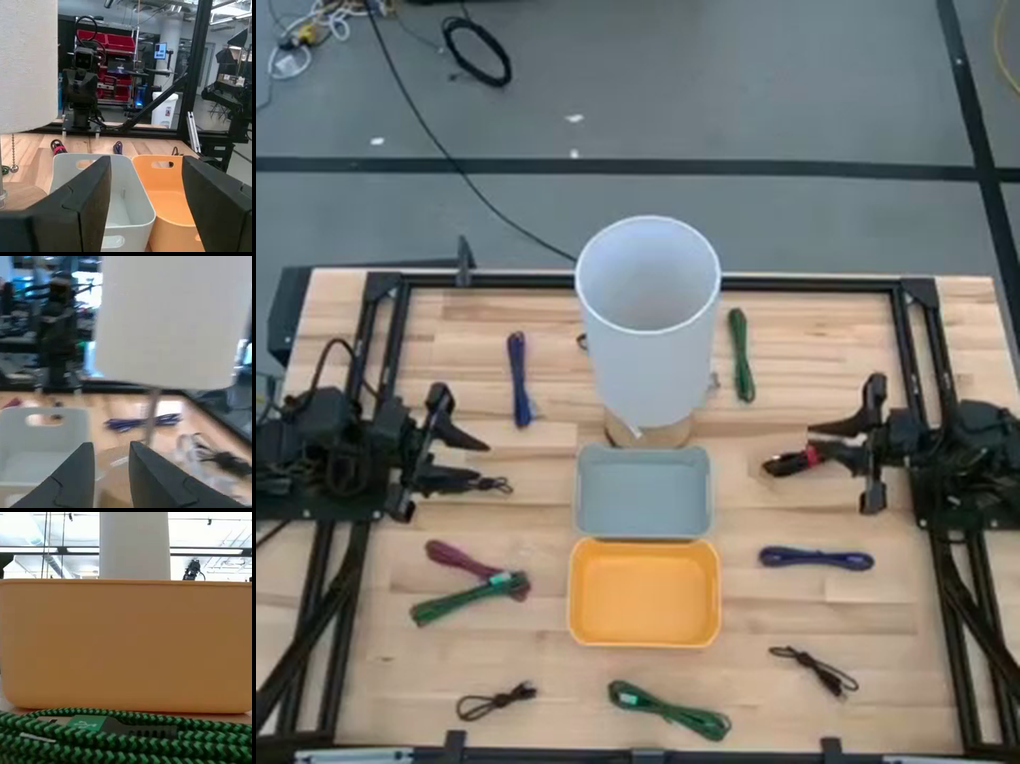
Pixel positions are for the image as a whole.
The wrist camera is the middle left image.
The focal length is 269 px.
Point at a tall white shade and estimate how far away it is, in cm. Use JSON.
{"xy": [173, 313], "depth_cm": 22.9}
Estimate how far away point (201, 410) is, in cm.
68.0
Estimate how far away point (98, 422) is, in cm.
58.3
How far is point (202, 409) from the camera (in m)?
0.676
